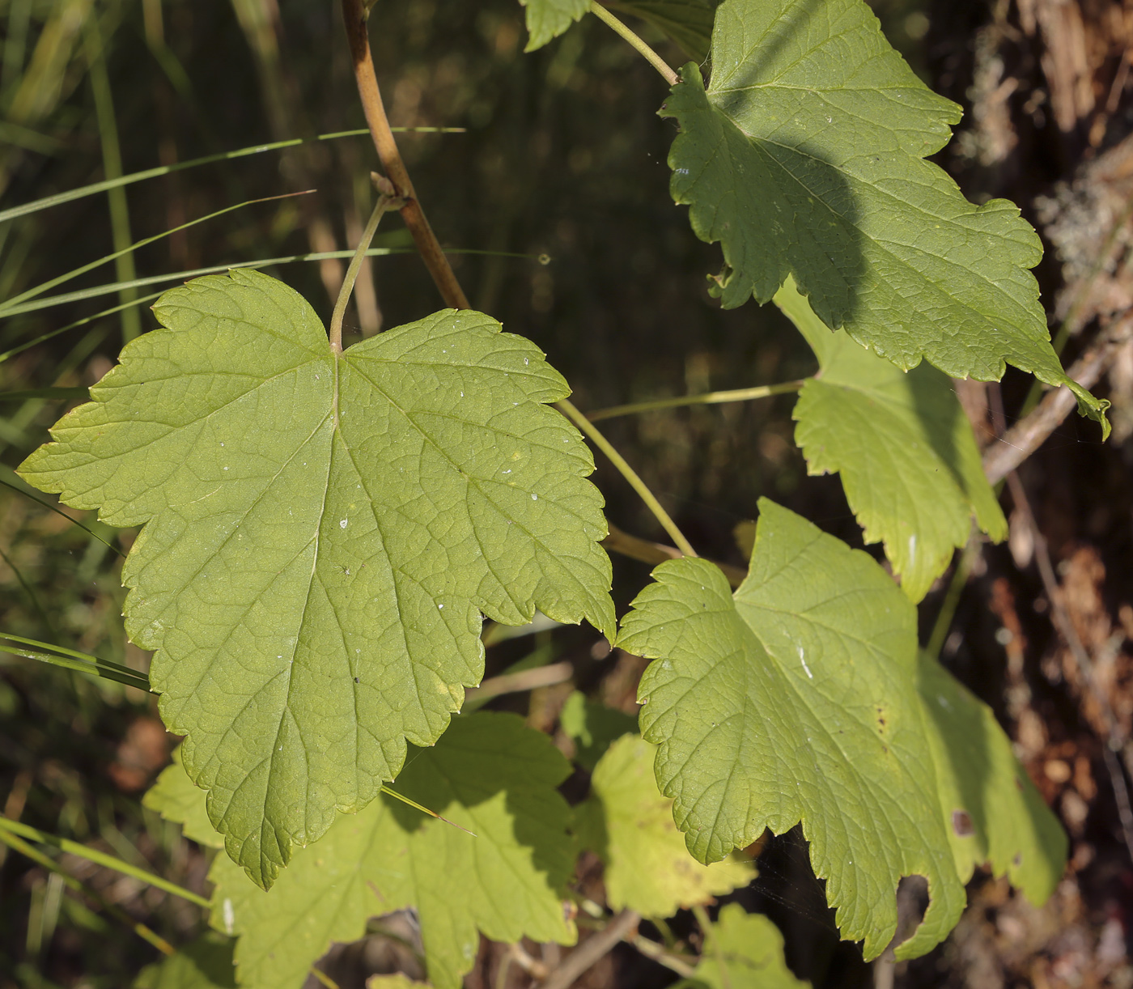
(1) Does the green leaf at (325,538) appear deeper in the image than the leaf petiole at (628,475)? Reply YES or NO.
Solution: NO
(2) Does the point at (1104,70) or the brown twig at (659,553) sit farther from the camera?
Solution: the point at (1104,70)
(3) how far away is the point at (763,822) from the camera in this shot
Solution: 11.8 centimeters
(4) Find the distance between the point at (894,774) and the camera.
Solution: 13.4 centimeters
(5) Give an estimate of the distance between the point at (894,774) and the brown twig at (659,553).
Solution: 4.2 centimeters
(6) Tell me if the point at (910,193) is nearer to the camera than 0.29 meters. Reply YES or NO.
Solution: YES
